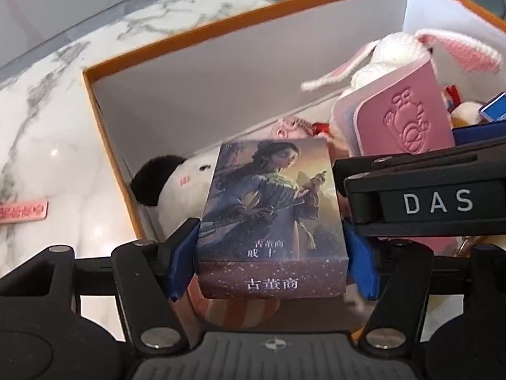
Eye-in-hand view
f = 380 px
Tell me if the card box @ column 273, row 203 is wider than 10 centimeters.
No

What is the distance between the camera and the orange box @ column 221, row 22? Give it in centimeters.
About 25.1 centimeters

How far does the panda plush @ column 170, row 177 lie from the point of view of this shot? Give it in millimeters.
About 221 millimeters

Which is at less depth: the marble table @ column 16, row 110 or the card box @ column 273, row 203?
The card box

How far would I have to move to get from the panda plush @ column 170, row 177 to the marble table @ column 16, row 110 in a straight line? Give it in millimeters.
About 297 millimeters

